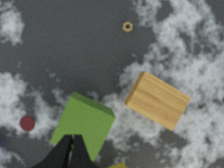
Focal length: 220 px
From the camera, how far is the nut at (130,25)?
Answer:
Close to 24.7 cm.
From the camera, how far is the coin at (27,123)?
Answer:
Close to 24.6 cm.
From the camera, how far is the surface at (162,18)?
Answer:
Close to 25.3 cm.
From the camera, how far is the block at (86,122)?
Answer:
Close to 20.6 cm.
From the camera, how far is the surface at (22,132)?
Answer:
Close to 24.8 cm.
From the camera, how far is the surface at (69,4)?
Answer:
Close to 24.3 cm.
